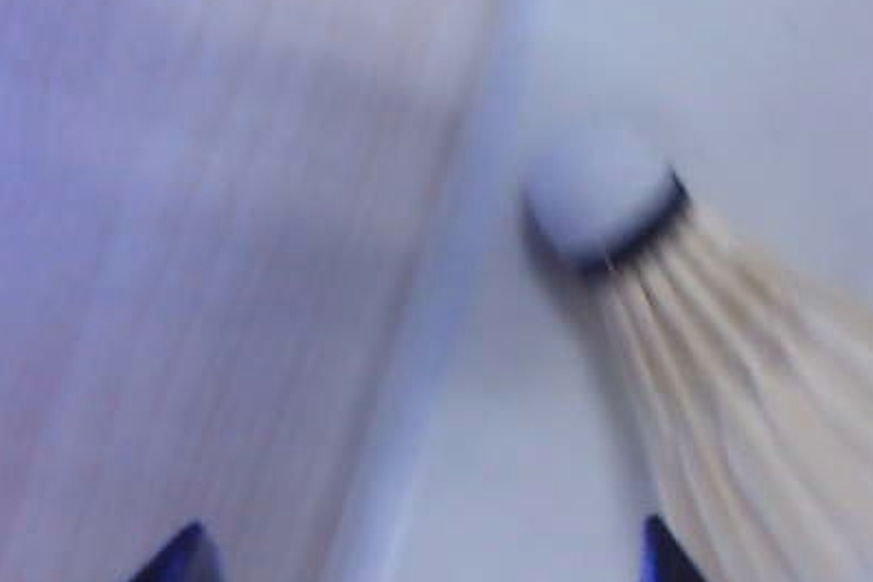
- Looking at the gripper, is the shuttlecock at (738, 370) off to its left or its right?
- My answer: right.
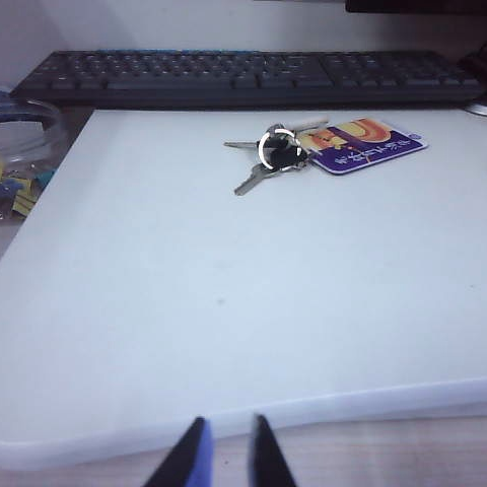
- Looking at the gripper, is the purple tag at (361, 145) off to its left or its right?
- My answer: right.
